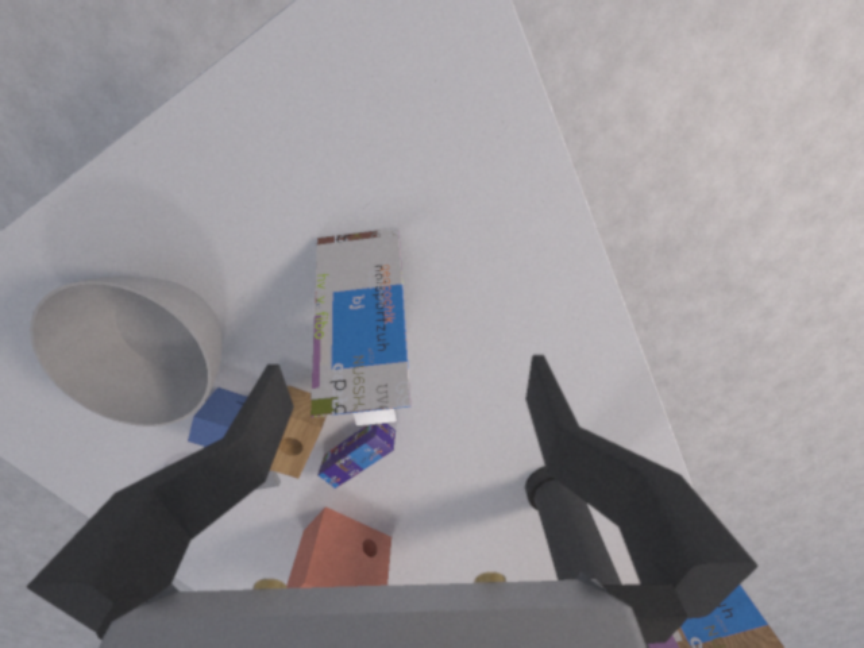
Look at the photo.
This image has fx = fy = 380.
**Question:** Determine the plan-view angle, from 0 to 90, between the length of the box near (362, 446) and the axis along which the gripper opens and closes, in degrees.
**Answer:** 38

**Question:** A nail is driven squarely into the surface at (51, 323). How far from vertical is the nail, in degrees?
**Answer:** 78

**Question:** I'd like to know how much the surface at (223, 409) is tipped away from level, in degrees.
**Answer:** 90

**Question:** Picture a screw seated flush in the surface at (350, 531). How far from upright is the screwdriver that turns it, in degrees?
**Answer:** 90

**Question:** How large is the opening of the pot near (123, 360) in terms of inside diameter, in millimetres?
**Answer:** 165

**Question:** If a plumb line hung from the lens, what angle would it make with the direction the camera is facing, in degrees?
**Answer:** 26

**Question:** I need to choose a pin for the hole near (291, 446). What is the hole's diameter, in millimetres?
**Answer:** 30

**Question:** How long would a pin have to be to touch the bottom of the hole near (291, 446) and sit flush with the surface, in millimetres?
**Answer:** 16

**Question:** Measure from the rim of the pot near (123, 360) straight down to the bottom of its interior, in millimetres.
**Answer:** 75

